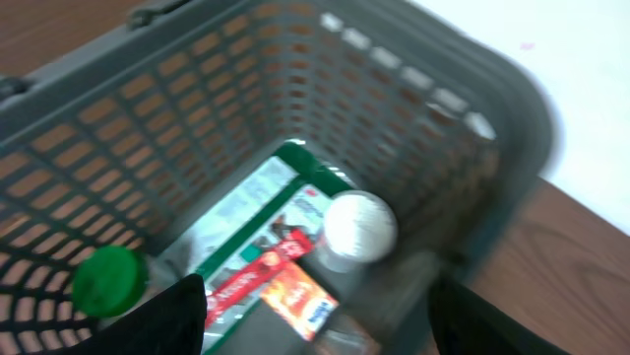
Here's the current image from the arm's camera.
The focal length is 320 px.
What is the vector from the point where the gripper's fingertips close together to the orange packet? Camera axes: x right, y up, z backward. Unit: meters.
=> (-0.025, -0.098, -0.264)
